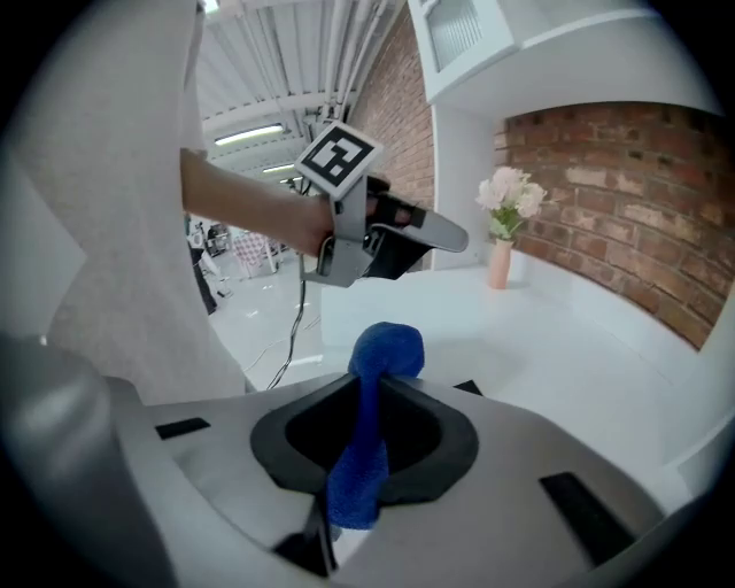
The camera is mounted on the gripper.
(1) Please report the distance between the lens and the blue cloth at pixel 386,345.
(a) 41 centimeters
(b) 21 centimeters
(c) 11 centimeters
Solution: c
(2) how far is the spot at pixel 244,185 from the blue cloth at pixel 386,345 in real life
(a) 20 centimeters
(b) 12 centimeters
Solution: a
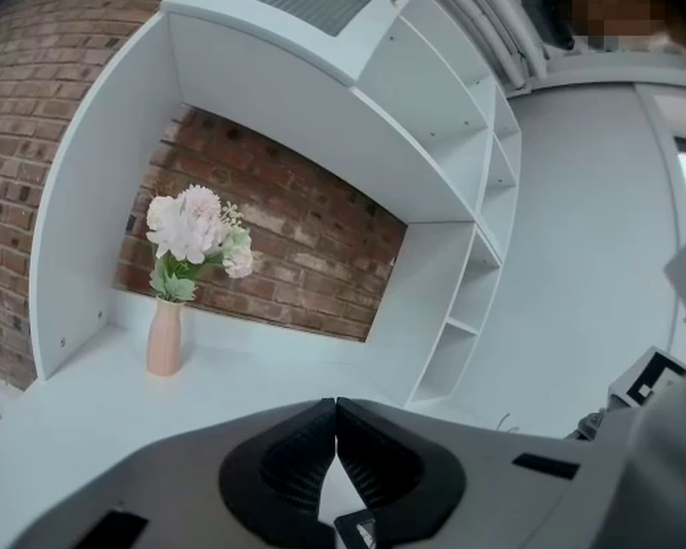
(3) Please report the distance between the lens and the pink vase at pixel 164,339.
(a) 12 centimeters
(b) 91 centimeters
(c) 46 centimeters
(d) 24 centimeters
Solution: d
(4) how far is the brick wall at pixel 289,255 from the spot at pixel 507,201 in real life
(a) 147 centimeters
(b) 80 centimeters
Solution: b
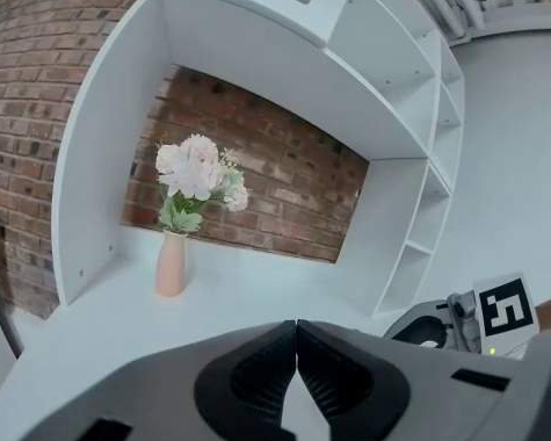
(5) Please report the distance between the lens and the spot at pixel 301,272.
(a) 94 centimeters
(b) 36 centimeters
(c) 58 centimeters
Solution: c
(6) how far is the brick wall at pixel 256,154 from the spot at pixel 189,193 in real life
(a) 63 centimeters
(b) 20 centimeters
(c) 112 centimeters
(d) 35 centimeters
Solution: d
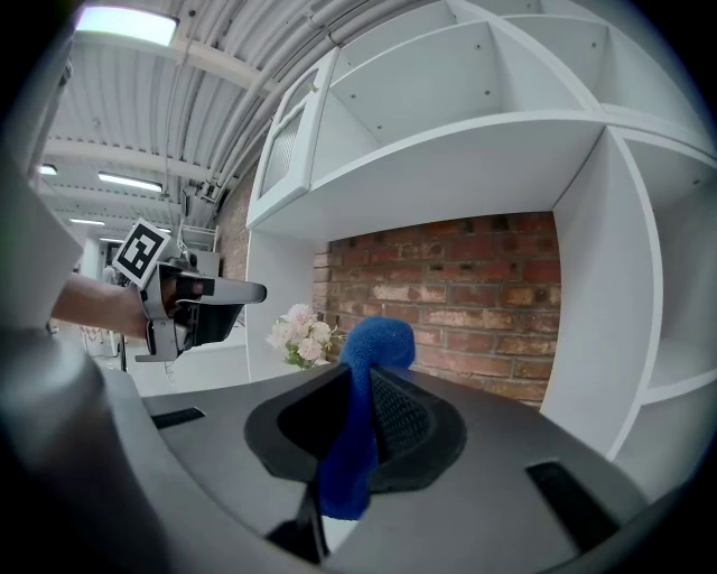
(7) Please report the distance between the lens and the blue cloth at pixel 375,342.
(a) 11 centimeters
(b) 17 centimeters
Solution: a
(8) how far is the blue cloth at pixel 375,342 from the spot at pixel 314,343 in real life
(a) 3 centimeters
(b) 24 centimeters
(c) 6 centimeters
(d) 12 centimeters
Solution: b
